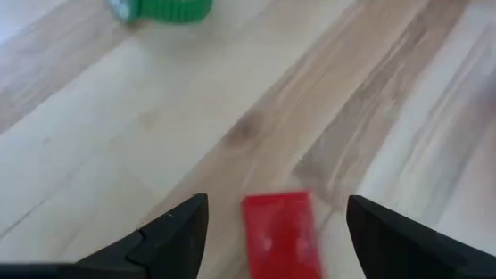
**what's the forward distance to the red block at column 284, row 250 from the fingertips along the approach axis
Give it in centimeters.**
2.9 centimeters ahead.

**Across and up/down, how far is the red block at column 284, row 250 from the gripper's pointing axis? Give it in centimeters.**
It's 0.6 centimeters to the right and 4.3 centimeters down in the gripper's frame.

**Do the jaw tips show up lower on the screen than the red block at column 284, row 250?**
No.

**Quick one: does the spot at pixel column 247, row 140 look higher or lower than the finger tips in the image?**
The spot at pixel column 247, row 140 is higher in the image.

